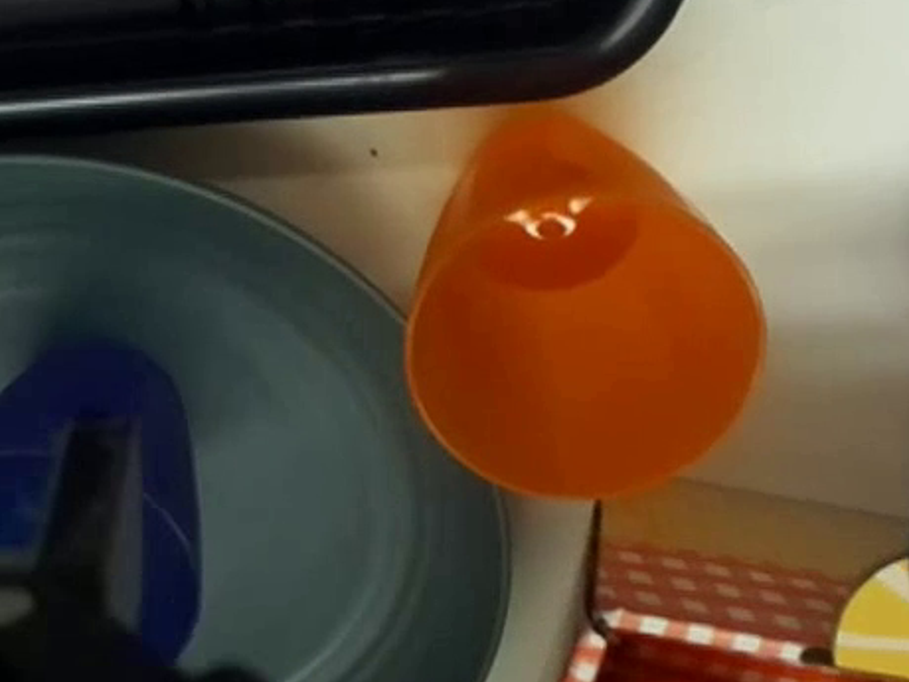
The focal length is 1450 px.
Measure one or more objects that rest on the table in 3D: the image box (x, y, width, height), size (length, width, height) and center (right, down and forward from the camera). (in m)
orange plastic cup: [407, 109, 358, 389], [0.077, 0.075, 0.074], [0.027, -0.016, 0.368] m

